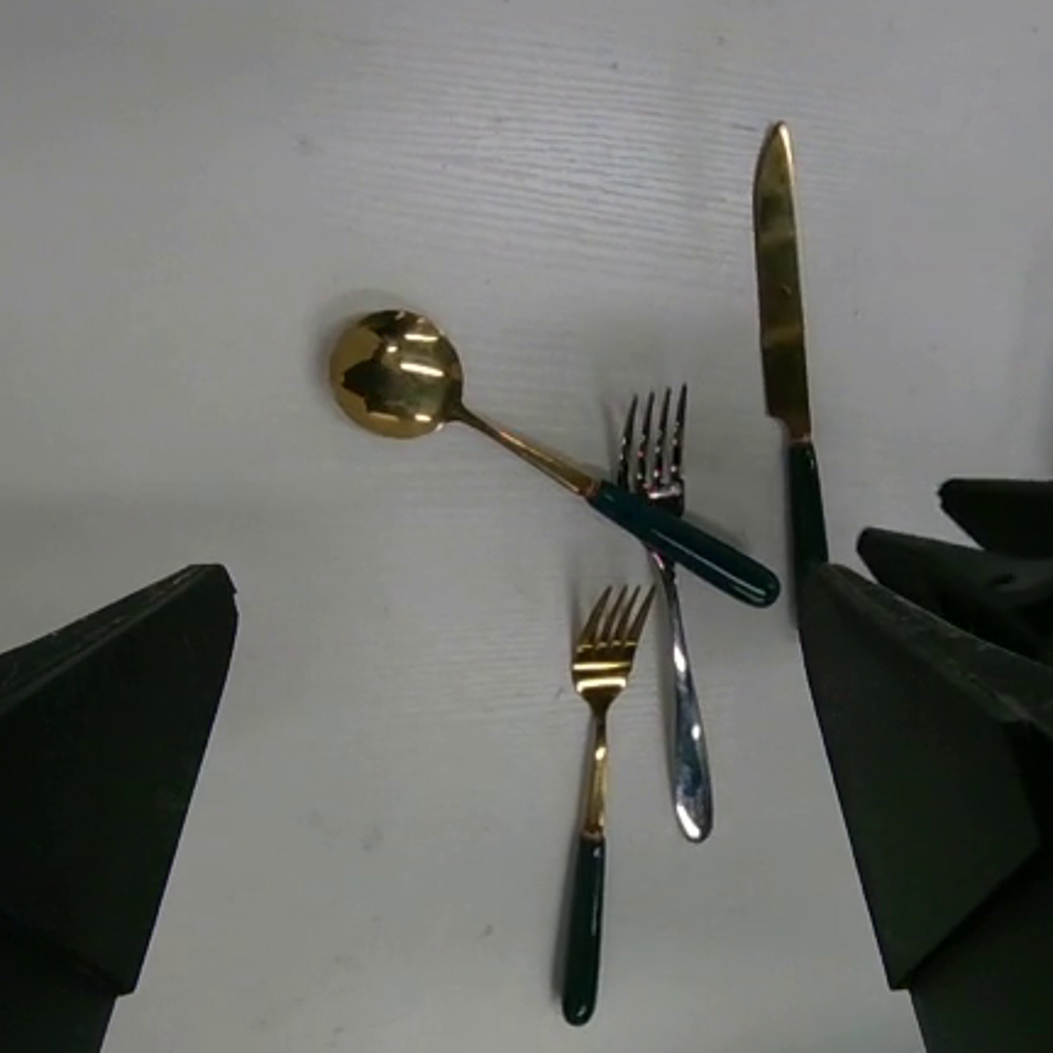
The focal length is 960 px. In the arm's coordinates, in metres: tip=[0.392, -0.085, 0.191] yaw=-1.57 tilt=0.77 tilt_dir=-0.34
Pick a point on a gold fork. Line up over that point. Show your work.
Gold fork: pixel (594, 809)
Spot straight below the gripper: (366, 441)
Gap right in the picture ≈ 0.082 m
Gap up in the picture ≈ -0.147 m
Picture right, in the arm's axes = (cos(yaw), sin(yaw)) = (cos(-1.57), sin(-1.57)) = (0.001, -1.000)
Picture up, in the arm's axes = (-sin(yaw), cos(yaw)) = (1.000, 0.001)
Move = gap right × picture right + gap up × picture up = 0.082 × (0.001, -1.000) + (-0.147) × (1.000, 0.001) = (-0.147, -0.082) m
New position = tip + move = (0.392, -0.085) + (-0.147, -0.082) = (0.245, -0.167) m
Length of the move = √((-0.147)² + (-0.082)²) = 0.168 m
Lined up to begin with (within 0.02 m)? 0.168 ≥ 0.02, so no
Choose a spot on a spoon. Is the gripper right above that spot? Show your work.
Spoon: pixel (394, 372)
Spot straight below the gripper: (366, 441)
Gap right in the picture ≈ 0.007 m
Gap up in the picture ≈ 0.024 m
Picture right, in the arm's axes = (cos(yaw), sin(yaw)) = (cos(-1.57), sin(-1.57)) = (0.001, -1.000)
Picture up, in the arm's axes = (-sin(yaw), cos(yaw)) = (1.000, 0.001)
Move = gap right × picture right + gap up × picture up = 0.007 × (0.001, -1.000) + 0.024 × (1.000, 0.001) = (0.024, -0.007) m
New position = tip + move = (0.392, -0.085) + (0.024, -0.007) = (0.416, -0.092) m
Length of the move = √(0.024² + (-0.007)²) = 0.025 m
Lined up (within 0.02 m)? 0.025 ≥ 0.02, so no
